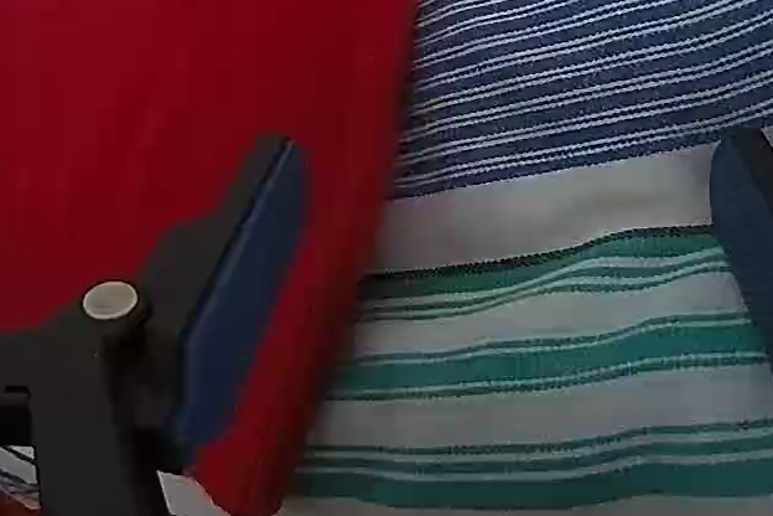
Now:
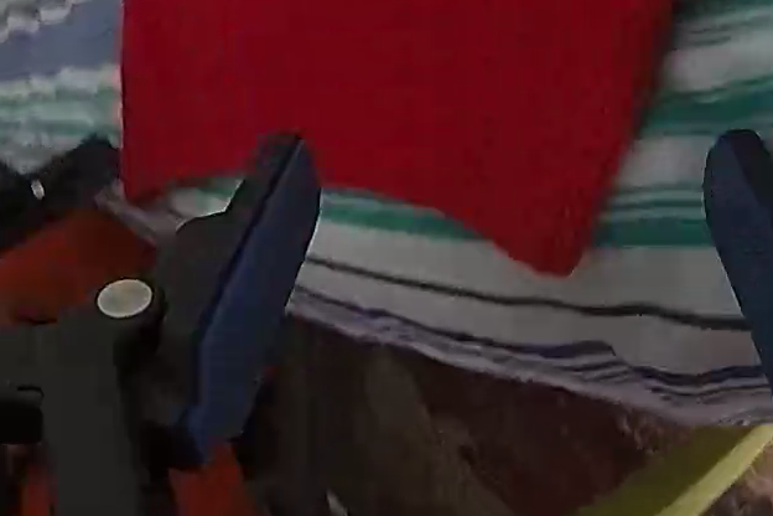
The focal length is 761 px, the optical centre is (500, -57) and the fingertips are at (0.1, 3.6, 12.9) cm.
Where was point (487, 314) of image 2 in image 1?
out of view
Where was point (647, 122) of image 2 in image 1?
[334, 386]
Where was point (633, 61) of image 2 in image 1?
[316, 332]
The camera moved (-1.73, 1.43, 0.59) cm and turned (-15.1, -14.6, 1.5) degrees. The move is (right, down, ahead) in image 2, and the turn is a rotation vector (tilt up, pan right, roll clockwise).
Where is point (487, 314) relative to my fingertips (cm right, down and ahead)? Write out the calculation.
Match in image 1: out of view, so can't triangulate
Depth ≈ 14.7 cm
Right of the camera ≈ -0.3 cm
Down from the camera ≈ 7.8 cm
Offset = (right, down, depth) - fingertips = (-0.3, 7.8, 14.7) - (0.1, 3.6, 12.9) = (-0.4, 4.2, 1.8) cm
Between the fingers? no
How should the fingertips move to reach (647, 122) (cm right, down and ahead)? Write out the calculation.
Match in image 1: (334, 386)
Lens distortion: too large to triangulate
Depth ≈ 12.5 cm
Right of the camera = (x - centre x) · depth / focal length = (647 - 500) · 12.5 / 761 = 2.4 cm
Down from the camera = (y - centre y) · depth / focal length = (122 - (-57)) · 12.5 / 761 = 2.9 cm
Offset = (right, down, depth) - fingertips = (2.4, 2.9, 12.5) - (0.1, 3.6, 12.9) = (2.3, -0.7, -0.4) cm
Between the fingers? maybe
